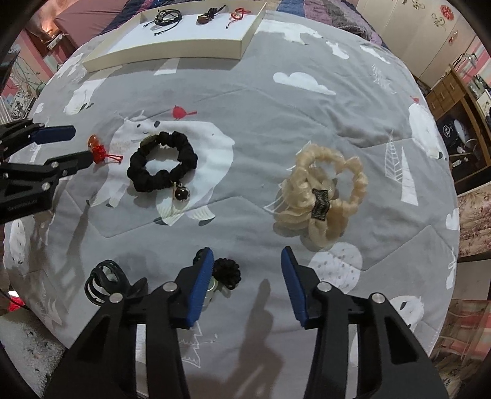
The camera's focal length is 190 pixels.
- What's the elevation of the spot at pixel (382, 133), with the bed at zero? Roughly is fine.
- 0 mm
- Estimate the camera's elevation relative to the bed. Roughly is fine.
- 156 mm
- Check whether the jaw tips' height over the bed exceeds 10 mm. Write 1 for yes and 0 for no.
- 1
